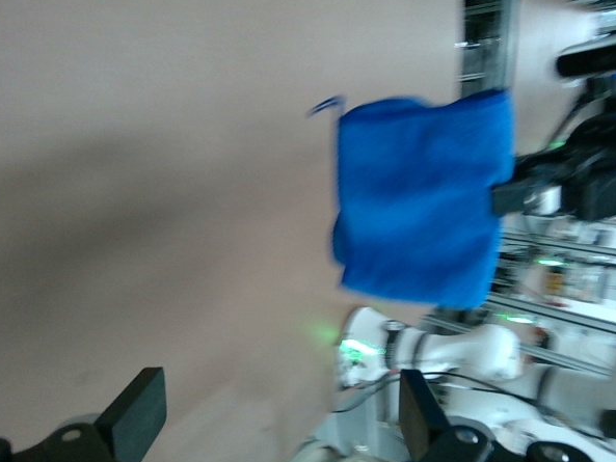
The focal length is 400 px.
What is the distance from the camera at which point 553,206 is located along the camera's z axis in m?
0.317

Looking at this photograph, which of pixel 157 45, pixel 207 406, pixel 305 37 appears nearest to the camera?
pixel 157 45

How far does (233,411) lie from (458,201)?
2.201 feet

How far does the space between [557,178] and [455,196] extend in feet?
0.263

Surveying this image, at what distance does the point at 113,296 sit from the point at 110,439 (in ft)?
1.652

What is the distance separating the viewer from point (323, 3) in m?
0.821

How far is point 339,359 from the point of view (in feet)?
3.565

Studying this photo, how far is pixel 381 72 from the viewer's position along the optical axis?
40.61 inches

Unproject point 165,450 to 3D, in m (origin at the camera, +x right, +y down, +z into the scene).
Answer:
(-0.243, 0.375, 0.673)

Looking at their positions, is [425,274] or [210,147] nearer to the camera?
[425,274]

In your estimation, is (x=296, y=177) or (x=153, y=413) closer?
(x=153, y=413)

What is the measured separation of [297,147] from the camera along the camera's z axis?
82.3 cm

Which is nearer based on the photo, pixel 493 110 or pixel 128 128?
pixel 493 110

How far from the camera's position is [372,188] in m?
0.324

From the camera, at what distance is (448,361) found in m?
0.971

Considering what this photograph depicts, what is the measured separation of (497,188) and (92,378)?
56.6 centimetres

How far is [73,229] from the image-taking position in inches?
20.11

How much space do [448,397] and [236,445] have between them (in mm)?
507

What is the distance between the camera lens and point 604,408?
70.6 cm

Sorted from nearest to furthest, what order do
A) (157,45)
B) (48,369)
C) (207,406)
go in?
(48,369) < (157,45) < (207,406)

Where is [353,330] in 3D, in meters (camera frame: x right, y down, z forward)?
(0.124, 0.270, 1.083)

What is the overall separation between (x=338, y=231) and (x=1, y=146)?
0.386 metres

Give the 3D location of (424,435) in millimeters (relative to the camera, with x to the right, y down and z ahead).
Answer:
(34, 60, 115)
